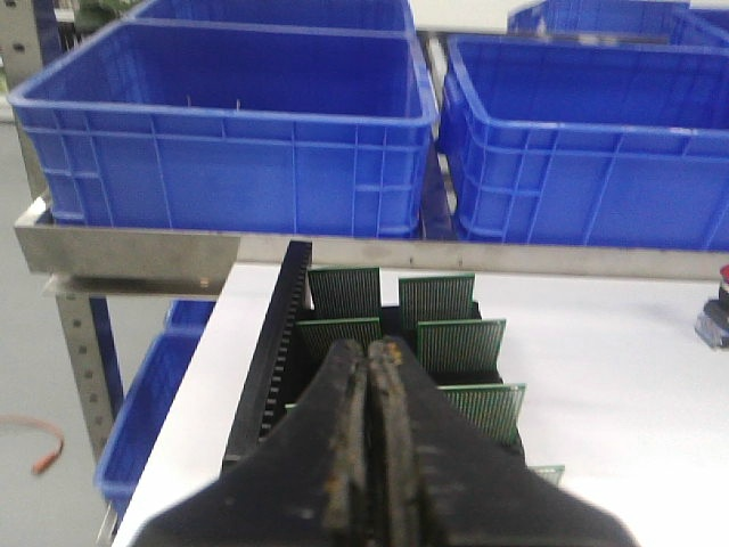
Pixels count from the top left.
the spot at (449, 274) distance from viewpoint (centimetres): 64.4
the spot at (450, 462)/the spot at (172, 139) farther from lens: spot at (172, 139)
Euclidean the spot at (490, 393)–the spot at (172, 139) (centimetres): 40.7
